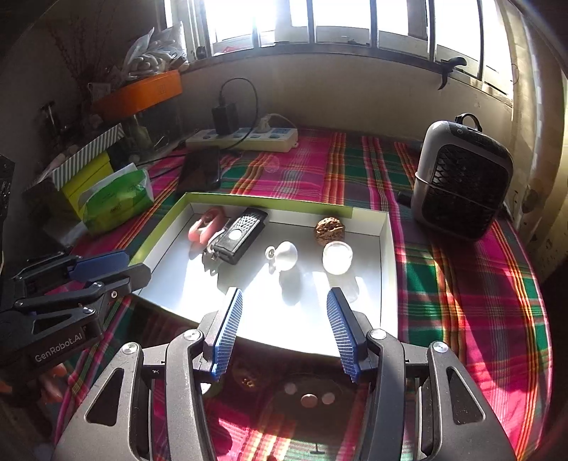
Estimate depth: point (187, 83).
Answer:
0.463 m
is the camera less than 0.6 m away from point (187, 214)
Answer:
Yes
